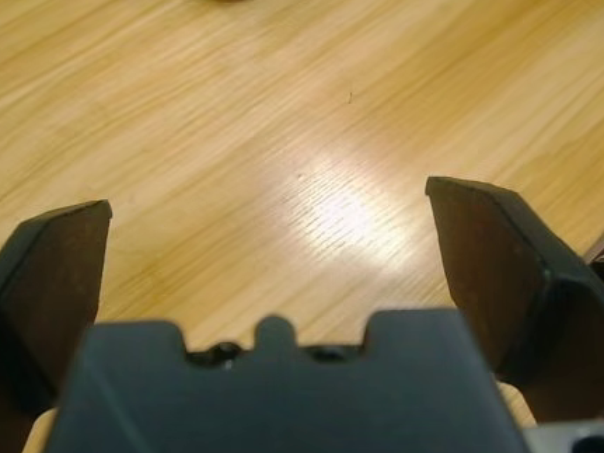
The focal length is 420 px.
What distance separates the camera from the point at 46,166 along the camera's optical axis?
219 millimetres

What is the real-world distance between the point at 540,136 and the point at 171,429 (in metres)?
0.354

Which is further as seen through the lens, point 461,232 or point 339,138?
point 339,138

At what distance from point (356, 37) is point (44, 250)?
0.259 metres

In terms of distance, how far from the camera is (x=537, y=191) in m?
0.324

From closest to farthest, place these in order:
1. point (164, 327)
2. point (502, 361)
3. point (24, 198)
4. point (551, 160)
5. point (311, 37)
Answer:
point (164, 327)
point (502, 361)
point (24, 198)
point (311, 37)
point (551, 160)

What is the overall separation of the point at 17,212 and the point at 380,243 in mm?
218

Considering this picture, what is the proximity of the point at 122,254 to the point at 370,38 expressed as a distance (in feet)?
0.705

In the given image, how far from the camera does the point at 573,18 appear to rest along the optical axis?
0.348 m

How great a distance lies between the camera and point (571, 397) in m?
0.078

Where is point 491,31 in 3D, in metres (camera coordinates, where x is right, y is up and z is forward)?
(0.138, 0.143, 0.321)

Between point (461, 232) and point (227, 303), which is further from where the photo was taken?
point (227, 303)

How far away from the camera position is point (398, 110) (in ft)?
0.958

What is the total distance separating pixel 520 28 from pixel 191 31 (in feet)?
0.808

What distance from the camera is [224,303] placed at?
0.806ft

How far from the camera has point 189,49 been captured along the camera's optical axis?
0.249 m

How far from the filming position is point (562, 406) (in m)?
0.080

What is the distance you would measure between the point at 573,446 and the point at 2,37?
11.37 inches

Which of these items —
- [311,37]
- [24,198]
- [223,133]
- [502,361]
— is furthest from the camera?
[311,37]

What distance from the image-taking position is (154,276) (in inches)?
9.21

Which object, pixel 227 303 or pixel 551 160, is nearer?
pixel 227 303

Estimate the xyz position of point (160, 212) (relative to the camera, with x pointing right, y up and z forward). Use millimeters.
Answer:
(-83, 8, 237)

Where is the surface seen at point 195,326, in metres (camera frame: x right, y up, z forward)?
(-0.063, -0.059, 0.239)
